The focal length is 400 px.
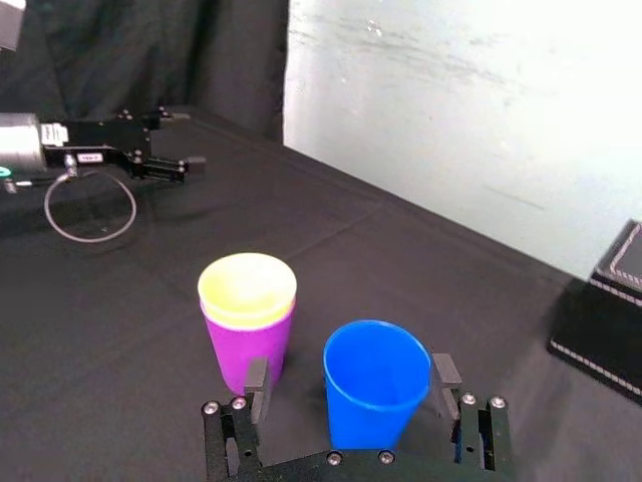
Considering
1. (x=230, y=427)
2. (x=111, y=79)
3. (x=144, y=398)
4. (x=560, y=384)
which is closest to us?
(x=230, y=427)

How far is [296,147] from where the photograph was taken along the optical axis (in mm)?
1111

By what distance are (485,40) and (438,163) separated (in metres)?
0.234

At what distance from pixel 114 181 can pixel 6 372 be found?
326 millimetres

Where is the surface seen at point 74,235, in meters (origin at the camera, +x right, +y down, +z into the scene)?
(-0.283, -0.013, 0.443)

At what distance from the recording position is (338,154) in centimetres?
100.7

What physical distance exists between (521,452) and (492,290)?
18.3cm

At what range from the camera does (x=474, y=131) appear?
738mm

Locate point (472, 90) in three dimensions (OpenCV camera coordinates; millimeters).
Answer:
(269, -285, 714)

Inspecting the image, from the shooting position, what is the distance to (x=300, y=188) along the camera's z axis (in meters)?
0.590

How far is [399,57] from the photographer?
0.792 m

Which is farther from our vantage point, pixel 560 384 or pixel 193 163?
pixel 193 163

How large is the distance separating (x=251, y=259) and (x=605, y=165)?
604mm

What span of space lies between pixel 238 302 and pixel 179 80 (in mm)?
734

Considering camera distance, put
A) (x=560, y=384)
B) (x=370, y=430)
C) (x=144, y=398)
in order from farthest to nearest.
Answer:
(x=560, y=384), (x=144, y=398), (x=370, y=430)

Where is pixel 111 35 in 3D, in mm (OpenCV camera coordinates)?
(-396, -393, 726)

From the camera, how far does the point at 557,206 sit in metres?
0.682

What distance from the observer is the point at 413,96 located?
0.801 meters

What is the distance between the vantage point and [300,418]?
0.936 ft

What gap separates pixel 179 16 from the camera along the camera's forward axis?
778 mm

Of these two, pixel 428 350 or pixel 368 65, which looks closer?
pixel 428 350

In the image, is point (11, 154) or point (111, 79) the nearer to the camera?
point (11, 154)

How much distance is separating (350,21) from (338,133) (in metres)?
0.245
